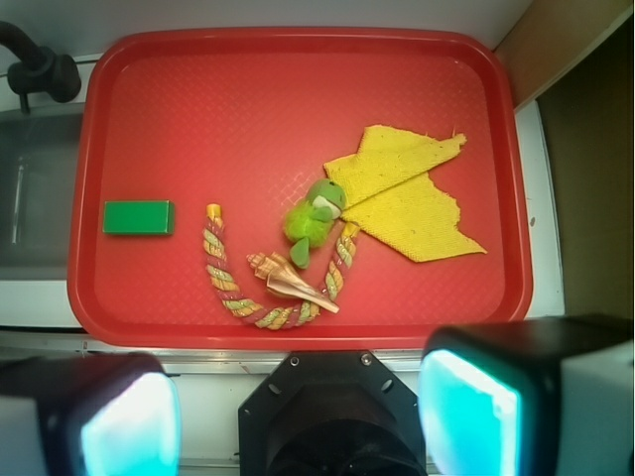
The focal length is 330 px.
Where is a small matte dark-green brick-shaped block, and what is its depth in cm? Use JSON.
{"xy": [140, 217], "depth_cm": 28.7}
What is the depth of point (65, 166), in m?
0.304
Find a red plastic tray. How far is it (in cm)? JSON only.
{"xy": [299, 69], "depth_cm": 31.2}
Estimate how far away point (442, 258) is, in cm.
29.2
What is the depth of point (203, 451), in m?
0.278
